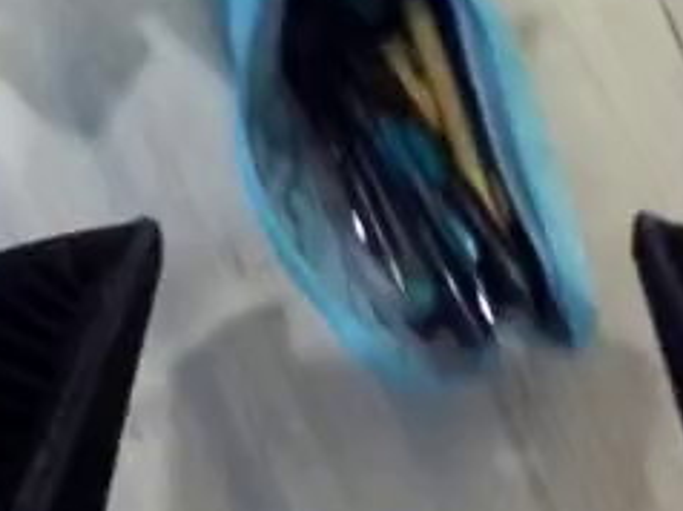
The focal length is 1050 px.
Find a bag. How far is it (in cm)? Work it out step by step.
Pixel: (523, 147)
Opposite edges: (238, 142), (516, 49)
Size in pixels = sqrt((516 - 238)^2 + (142 - 49)^2) = 293 px
Real size: about 10.2 cm
Depth = focal length * real size / size in pixels = 1050 * 10.2 / 293 = 36.6 cm
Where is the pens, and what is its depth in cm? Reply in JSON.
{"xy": [368, 133], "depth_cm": 40.2}
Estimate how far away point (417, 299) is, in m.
0.40
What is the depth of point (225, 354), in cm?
43.1
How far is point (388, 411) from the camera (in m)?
0.43
